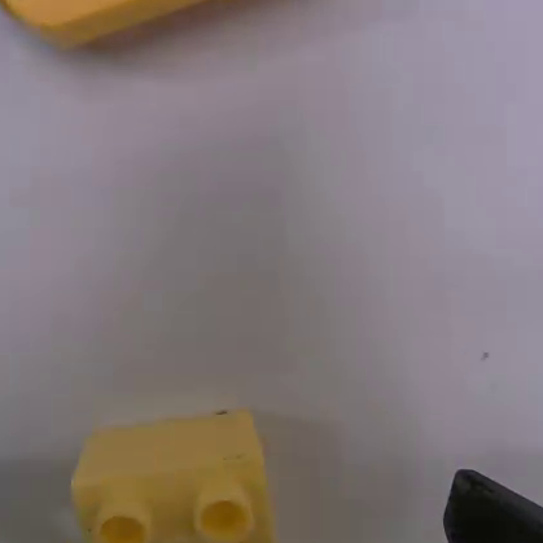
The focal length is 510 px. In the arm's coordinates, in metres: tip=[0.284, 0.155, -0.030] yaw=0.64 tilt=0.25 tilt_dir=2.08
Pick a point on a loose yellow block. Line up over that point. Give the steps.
Loose yellow block: pixel (169, 454)
Going straight down, the gripper lands at: (200, 503)
Error right in the picture ~ -0.005 m
Error up in the picture ~ 0.014 m
Picture right, in the arm's axes = (cos(yaw), sin(yaw)) = (cos(0.64), sin(0.64)) = (0.802, 0.597)
Picture up, in the arm's axes = (-sin(yaw), cos(yaw)) = (-0.597, 0.802)
Move = error right * picture right + error up * picture up = -0.005 * (0.802, 0.597) + 0.014 * (-0.597, 0.802) = (-0.012, 0.008) m
Goal = tip + move = (0.284, 0.155) + (-0.012, 0.008) = (0.272, 0.163) m
Distance to move = sqrt((-0.012)**2 + 0.008**2) = 0.014 m
Lined up to begin with (within 0.02 m)? 0.014 < 0.02, so yes
